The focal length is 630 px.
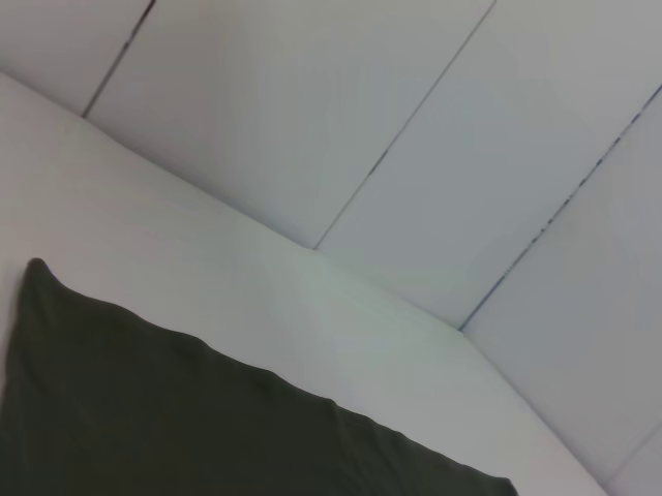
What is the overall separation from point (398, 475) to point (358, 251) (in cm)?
56.5

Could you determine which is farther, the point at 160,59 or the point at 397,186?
the point at 397,186

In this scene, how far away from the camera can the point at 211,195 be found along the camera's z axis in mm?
923

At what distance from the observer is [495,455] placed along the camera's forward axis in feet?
2.441

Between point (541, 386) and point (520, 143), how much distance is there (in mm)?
411

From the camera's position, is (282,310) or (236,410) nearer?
(236,410)

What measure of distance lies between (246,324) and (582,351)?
65.8cm

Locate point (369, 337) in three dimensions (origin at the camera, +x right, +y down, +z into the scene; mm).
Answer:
(60, 112, 824)

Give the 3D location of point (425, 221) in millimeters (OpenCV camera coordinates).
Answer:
(174, -52, 1079)

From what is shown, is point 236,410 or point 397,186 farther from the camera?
point 397,186

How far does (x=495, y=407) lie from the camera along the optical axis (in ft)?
3.017

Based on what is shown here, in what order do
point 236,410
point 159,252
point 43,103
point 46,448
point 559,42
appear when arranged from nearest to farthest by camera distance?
point 46,448 < point 236,410 < point 159,252 < point 43,103 < point 559,42

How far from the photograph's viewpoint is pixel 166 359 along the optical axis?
45.3 centimetres

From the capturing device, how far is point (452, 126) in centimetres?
100.8

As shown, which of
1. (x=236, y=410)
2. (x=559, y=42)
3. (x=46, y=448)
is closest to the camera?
(x=46, y=448)

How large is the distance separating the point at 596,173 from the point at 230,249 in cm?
71.8

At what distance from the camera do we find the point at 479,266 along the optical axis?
1.165m

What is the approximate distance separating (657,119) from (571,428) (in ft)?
1.764

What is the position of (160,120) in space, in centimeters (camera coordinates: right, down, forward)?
(-22.1, -17.9, 86.0)

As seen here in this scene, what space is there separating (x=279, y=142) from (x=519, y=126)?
41.0 centimetres

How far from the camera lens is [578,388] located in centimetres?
101.0

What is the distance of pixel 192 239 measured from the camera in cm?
71.1

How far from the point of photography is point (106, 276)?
0.503 m
